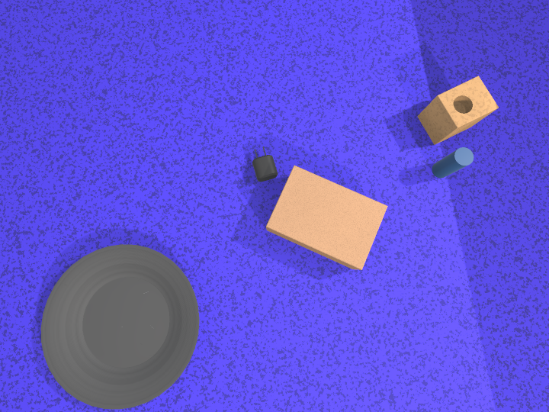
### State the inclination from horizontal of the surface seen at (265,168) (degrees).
0

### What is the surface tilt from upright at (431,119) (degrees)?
0

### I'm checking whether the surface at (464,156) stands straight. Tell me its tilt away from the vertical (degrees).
90

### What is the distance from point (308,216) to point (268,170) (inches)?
4

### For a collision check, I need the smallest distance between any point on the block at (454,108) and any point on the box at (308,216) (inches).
5

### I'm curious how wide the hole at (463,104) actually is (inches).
1

